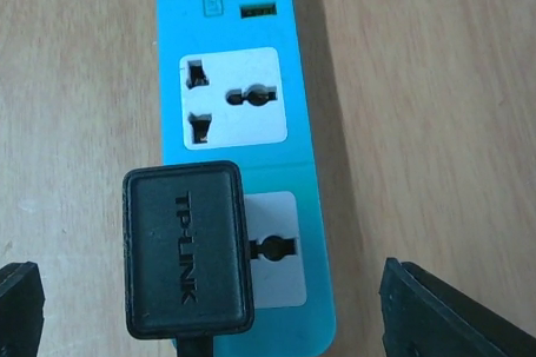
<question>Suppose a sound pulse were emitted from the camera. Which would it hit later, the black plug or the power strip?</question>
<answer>The power strip.</answer>
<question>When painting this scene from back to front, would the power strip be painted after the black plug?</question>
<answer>No.</answer>
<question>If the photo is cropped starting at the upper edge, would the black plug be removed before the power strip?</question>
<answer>No.</answer>
